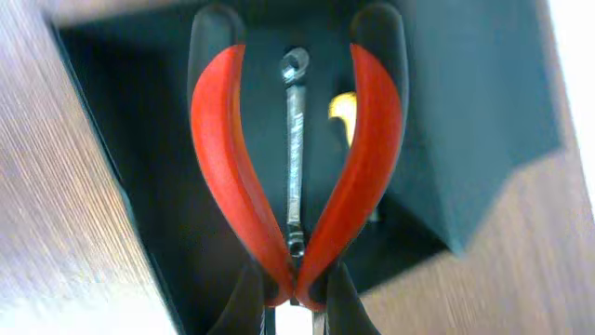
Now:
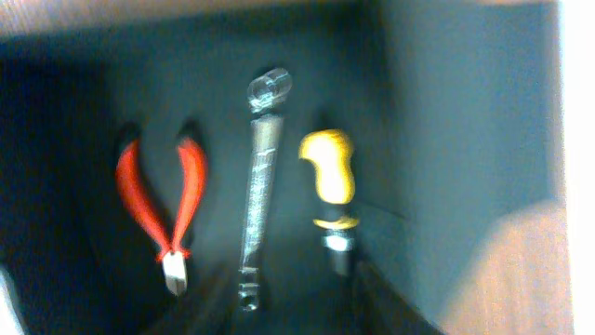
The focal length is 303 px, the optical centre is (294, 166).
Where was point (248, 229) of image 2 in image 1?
[291, 185]
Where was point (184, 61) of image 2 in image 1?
hidden
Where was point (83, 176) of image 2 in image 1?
[153, 145]
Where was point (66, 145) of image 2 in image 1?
[139, 120]
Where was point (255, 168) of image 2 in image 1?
[292, 130]
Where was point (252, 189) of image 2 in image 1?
[291, 148]
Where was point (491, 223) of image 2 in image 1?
[504, 173]
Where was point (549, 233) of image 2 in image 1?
[561, 180]
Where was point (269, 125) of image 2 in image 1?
[299, 92]
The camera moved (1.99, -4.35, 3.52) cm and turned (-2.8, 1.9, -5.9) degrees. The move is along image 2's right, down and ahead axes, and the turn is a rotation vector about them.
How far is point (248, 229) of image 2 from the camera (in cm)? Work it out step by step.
In image 1: (291, 185)
Lens distortion: small
With the camera's turn undone = (291, 185) rotated by (2.8, -1.9, 5.9) degrees = (280, 169)
Parallax in y = 169 - 229 = -60 px
Pixels from centre = 169 - 166 = 3 px
Depth = (focal length × move down - pixels from centre × move ahead) / parallax = (303 × (-4.35) - 3 × 3.52) / (-60) = (-1318.05 - 10.56) / (-60) = -1328.61 / (-60) = 22.1 cm
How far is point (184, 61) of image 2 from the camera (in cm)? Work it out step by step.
In image 1: hidden, so can't triangulate
Estimated depth ≈ 19.2 cm
